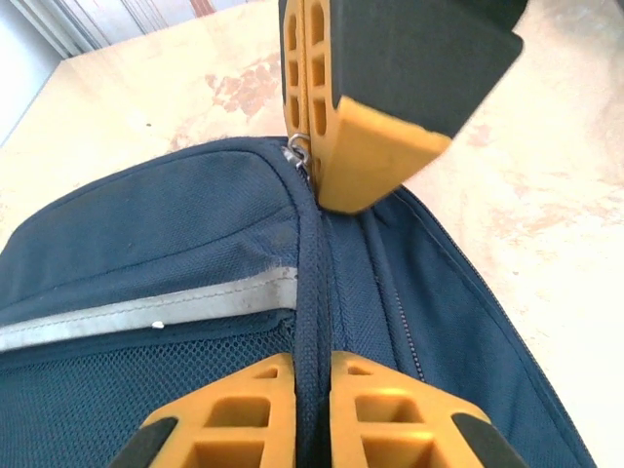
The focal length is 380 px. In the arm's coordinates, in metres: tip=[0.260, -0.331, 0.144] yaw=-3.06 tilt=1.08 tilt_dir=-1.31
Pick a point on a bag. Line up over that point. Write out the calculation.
Bag: pixel (388, 292)
Where the gripper would land: (311, 370)
Gap right in the image: about 0.017 m
Gap up in the image: about 0.035 m
Image right, in the arm's axes = (cos(yaw), sin(yaw)) = (cos(-3.06), sin(-3.06)) = (-0.997, -0.082)
Image up, in the arm's axes = (-sin(yaw), cos(yaw)) = (0.082, -0.997)
Move = gap right * image right + gap up * image up = 0.017 * (-0.997, -0.082) + 0.035 * (0.082, -0.997) = (-0.014, -0.036) m
New position = tip + move = (0.260, -0.331) + (-0.014, -0.036) = (0.246, -0.367) m
Distance to move = sqrt((-0.014)^2 + (-0.036)^2) = 0.039 m
Lined up already (within 0.02 m)? 0.039 >= 0.02, so no
